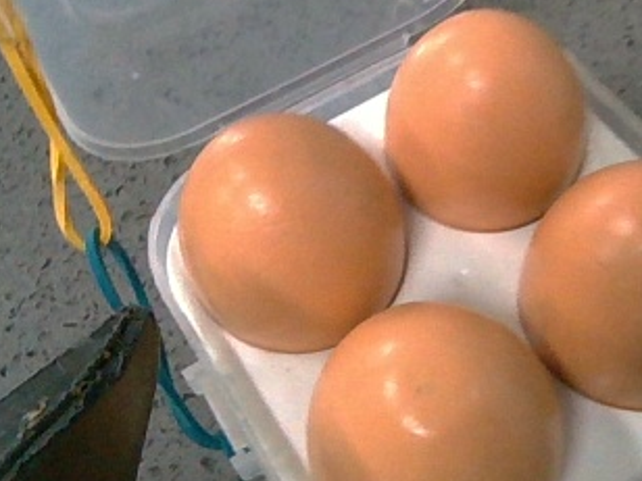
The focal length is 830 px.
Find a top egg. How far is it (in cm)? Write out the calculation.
Location: (484, 117)
Endpoints: (485, 11), (485, 230)
Size in pixels = 230 - 11 = 219 px
Actual size ≈ 4.4 cm
Distance = focal length × actual size / size in pixels = 830 × 4.4 / 219 = 16.7 cm
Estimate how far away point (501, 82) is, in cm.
15.9
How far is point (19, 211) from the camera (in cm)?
21.1
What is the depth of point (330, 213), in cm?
14.4
